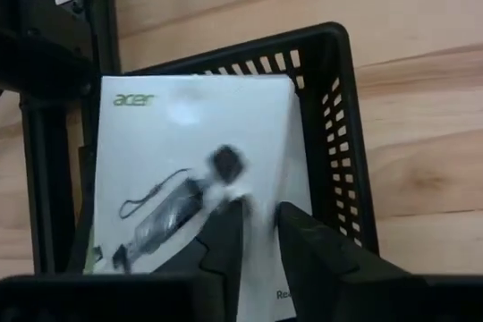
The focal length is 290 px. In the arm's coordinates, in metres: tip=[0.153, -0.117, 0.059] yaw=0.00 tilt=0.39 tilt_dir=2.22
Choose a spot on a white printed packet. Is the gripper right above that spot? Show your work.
White printed packet: pixel (187, 134)
Spot straight below the gripper: (261, 214)
Error right in the image ≈ -0.026 m
Error up in the image ≈ 0.030 m
Image right, in the arm's axes = (cos(yaw), sin(yaw)) = (cos(0.00), sin(0.00)) = (1.000, 0.000)
Image up, in the arm's axes = (-sin(yaw), cos(yaw)) = (0.000, 1.000)
Move = error right · image right + error up · image up = -0.026 · (1.000, 0.000) + 0.030 · (0.000, 1.000) = (-0.026, 0.030) m
Goal = tip + move = (0.153, -0.117) + (-0.026, 0.030) = (0.127, -0.087) m
Length of the move = √((-0.026)² + 0.030²) = 0.040 m
Lined up (within 0.02 m)? 0.040 ≥ 0.02, so no
